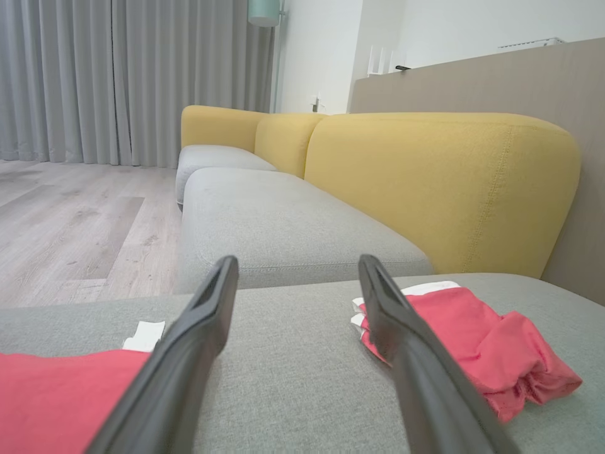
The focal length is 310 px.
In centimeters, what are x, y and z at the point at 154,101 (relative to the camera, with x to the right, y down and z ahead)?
(-151.0, -127.7, 313.7)

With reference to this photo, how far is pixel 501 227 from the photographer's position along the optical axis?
697 millimetres

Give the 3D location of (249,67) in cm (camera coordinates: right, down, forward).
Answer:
(-57.2, -171.4, 336.1)

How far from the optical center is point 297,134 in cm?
173.1

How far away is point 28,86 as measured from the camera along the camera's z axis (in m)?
2.727

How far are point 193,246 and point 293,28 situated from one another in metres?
2.804

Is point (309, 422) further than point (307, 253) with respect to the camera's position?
No

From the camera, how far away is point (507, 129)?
2.211ft

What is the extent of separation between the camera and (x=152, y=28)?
294.6 cm

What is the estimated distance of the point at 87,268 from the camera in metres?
1.121

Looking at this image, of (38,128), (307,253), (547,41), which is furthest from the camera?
(38,128)

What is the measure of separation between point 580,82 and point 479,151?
0.375 metres

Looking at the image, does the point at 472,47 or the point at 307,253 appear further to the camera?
the point at 472,47

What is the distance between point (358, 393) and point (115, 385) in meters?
0.181

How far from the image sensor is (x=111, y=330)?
29.7 cm

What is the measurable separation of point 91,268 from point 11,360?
42.48 inches

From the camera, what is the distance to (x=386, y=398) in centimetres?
24.4

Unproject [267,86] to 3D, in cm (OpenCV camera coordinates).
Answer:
(-38.8, -156.5, 348.8)

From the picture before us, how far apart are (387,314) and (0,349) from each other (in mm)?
356

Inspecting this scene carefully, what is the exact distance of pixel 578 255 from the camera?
2.527 ft

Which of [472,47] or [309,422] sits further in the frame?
[472,47]

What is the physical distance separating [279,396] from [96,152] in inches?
143.09

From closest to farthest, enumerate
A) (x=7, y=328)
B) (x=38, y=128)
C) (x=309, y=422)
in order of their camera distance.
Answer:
(x=309, y=422) → (x=7, y=328) → (x=38, y=128)
